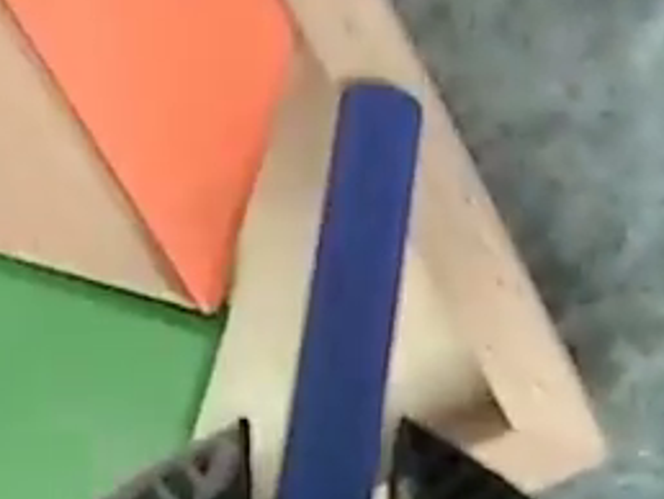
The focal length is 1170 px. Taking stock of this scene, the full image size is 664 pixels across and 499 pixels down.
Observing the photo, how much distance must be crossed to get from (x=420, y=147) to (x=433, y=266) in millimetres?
14

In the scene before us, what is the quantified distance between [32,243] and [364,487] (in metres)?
0.04

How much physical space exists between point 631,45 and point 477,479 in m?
0.05

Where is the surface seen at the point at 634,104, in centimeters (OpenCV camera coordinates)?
(3.3, -1.6, 12.6)

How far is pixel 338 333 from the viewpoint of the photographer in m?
0.12

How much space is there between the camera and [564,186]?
130mm

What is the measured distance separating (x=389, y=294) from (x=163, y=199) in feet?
0.09

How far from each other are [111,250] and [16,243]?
0.033ft

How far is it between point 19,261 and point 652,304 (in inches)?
2.85

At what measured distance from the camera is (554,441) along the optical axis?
0.14m

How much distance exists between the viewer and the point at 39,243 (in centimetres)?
12.7

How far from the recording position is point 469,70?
124 millimetres

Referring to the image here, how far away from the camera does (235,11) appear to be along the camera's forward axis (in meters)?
0.12

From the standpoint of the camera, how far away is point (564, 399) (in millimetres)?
135

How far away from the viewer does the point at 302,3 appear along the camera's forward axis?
116 mm

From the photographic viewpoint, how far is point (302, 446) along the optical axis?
0.11 meters

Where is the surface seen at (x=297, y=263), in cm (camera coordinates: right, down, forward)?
(-0.4, 0.2, 13.4)

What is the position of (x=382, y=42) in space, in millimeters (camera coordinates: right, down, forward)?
(5, -21, 117)
